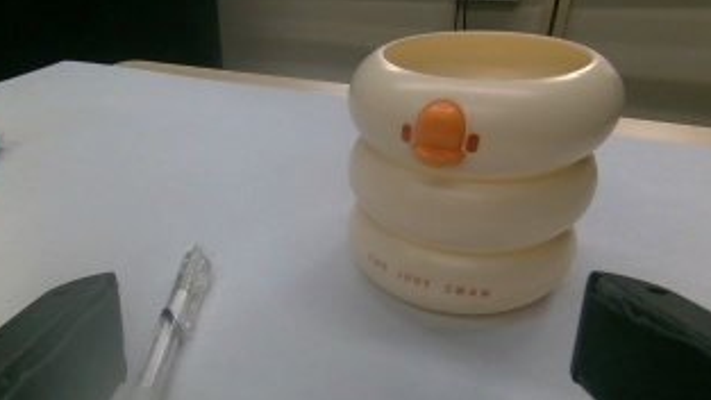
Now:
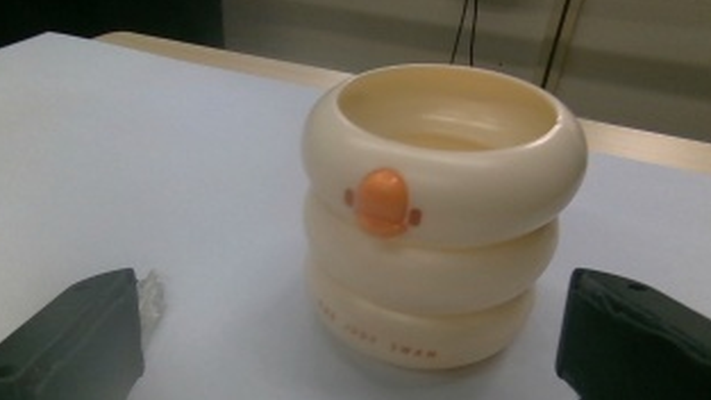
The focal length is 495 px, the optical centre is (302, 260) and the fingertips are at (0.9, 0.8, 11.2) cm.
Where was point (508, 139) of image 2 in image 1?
[548, 74]
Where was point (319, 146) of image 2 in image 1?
[369, 95]
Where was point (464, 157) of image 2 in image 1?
[512, 88]
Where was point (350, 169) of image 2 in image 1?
[407, 105]
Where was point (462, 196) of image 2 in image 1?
[516, 120]
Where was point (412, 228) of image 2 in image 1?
[469, 154]
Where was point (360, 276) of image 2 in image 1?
[413, 218]
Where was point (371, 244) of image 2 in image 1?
[422, 184]
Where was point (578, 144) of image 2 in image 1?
[614, 77]
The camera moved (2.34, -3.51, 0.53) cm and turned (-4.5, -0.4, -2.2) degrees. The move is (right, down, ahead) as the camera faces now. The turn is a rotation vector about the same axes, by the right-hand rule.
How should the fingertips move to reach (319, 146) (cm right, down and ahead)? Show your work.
Same point in image 1: (369, 95)
Lens distortion: small
Corrected for the turn = (369, 95) rotated by (4.5, 0.4, 2.2) degrees = (382, 53)
Shift in y = 53 - 146 = -93 px
Pixels from centre = 53 - 260 = -207 px
Depth = (focal length * move down - pixels from centre * move ahead) / shift = (495 * (-3.51) - (-207) * 0.53) / (-93) = (-1737.45 - (-109.71)) / (-93) = -1627.74 / (-93) = 17.5 cm
Right of the camera = (x - centre x) * depth / focal length = (319 - 302) * 17.5 / 495 = 0.6 cm
Down from the camera = (y - centre y) * depth / focal length = (146 - 260) * 17.5 / 495 = -4.0 cm
From the fingertips = (right, down, depth) - fingertips = (0.6, -4.0, 17.5) - (0.9, 0.8, 11.2) = (-0.3, -4.8, 6.3) cm
Would the fingertips close on that exact spot? no
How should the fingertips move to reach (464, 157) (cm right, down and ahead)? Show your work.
Same point in image 1: (512, 88)
Lens distortion: small
Corrected for the turn = (512, 88) rotated by (4.5, 0.4, 2.2) degrees = (530, 51)
Shift in y = 51 - 157 = -106 px
Pixels from centre = 51 - 260 = -209 px
Depth = (focal length * move down - pixels from centre * move ahead) / shift = (495 * (-3.51) - (-209) * 0.53) / (-106) = (-1737.45 - (-110.77)) / (-106) = -1626.68 / (-106) = 15.3 cm
Right of the camera = (x - centre x) * depth / focal length = (464 - 302) * 15.3 / 495 = 5.0 cm
Down from the camera = (y - centre y) * depth / focal length = (157 - 260) * 15.3 / 495 = -3.2 cm
From the fingertips = (right, down, depth) - fingertips = (5.0, -3.2, 15.3) - (0.9, 0.8, 11.2) = (4.1, -4.0, 4.1) cm
Would the fingertips close on that exact spot? no
